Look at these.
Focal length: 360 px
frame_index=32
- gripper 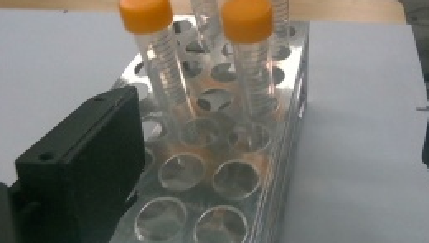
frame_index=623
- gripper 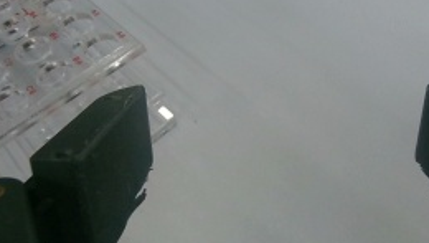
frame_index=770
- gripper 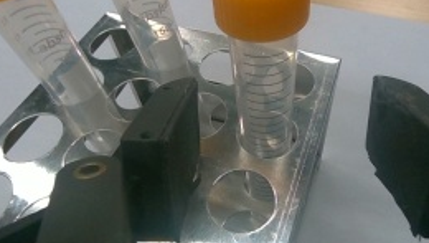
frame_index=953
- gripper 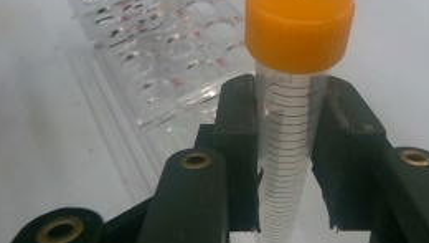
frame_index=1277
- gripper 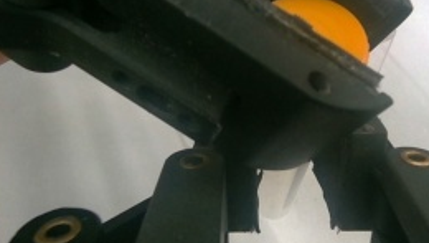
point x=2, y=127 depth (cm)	23.1
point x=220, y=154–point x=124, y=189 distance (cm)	12.6
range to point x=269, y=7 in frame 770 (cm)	6.7
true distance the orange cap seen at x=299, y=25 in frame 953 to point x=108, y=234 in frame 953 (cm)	5.0
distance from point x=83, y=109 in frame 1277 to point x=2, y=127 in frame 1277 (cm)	4.8
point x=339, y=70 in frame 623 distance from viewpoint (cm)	24.2
